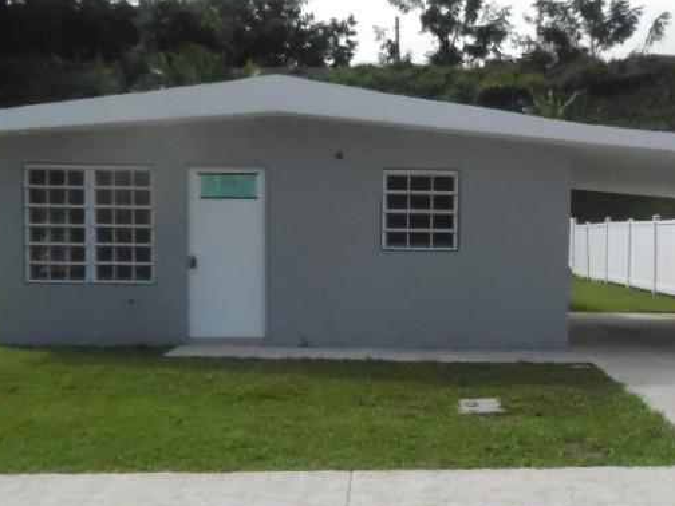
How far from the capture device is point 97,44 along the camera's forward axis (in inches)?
1464

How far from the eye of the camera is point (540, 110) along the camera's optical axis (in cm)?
3768

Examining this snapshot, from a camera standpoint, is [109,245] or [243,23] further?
[243,23]

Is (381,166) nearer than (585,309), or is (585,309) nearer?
(381,166)

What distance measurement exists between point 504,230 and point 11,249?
5.91m

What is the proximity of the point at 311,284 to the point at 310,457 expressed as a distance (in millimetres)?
4566

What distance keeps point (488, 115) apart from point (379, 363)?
304 centimetres

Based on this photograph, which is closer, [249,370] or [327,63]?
[249,370]

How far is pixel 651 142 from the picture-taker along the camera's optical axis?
10654 mm

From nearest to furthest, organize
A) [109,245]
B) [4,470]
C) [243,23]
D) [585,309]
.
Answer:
[4,470] → [109,245] → [585,309] → [243,23]

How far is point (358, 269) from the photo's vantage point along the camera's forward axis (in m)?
11.6

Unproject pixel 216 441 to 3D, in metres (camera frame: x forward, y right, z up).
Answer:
(7.59, -0.95, -1.48)

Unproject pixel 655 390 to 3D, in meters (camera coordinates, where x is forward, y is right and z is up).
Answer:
(9.26, 3.11, -1.34)

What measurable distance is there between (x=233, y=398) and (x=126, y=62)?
3197 centimetres

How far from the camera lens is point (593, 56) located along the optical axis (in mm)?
47797

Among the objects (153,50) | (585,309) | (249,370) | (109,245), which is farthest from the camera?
(153,50)

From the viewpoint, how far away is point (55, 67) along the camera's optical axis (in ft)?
114

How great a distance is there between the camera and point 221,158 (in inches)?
460

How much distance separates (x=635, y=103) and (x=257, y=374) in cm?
3865

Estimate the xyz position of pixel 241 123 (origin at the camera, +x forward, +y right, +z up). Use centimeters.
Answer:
(1168, -112, 152)

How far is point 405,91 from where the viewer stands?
46067 mm

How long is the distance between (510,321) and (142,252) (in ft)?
14.9

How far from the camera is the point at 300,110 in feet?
36.1
